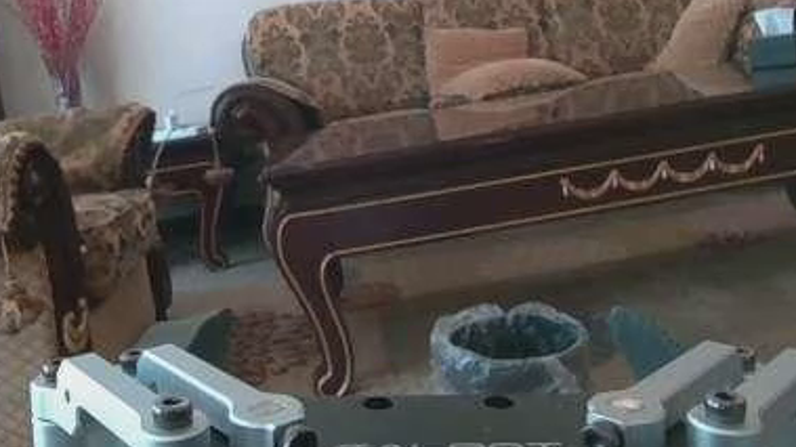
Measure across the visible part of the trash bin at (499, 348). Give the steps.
Actual size ≈ 22.4 cm
Endpoints: (431, 351), (588, 346)
Size in the image = sqrt((588 - 431)^2 + (351 - 346)^2) = 157 px
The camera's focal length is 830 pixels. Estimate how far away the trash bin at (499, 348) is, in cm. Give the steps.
Distance = focal length * actual size / size in the image = 830 * 22.4 / 157 = 118.4 cm
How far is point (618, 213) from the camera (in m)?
2.850
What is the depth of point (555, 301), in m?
2.142
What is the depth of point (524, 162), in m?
1.726
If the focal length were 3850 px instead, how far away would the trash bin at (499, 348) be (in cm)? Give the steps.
Distance = focal length * actual size / size in the image = 3850 * 22.4 / 157 = 549.3 cm
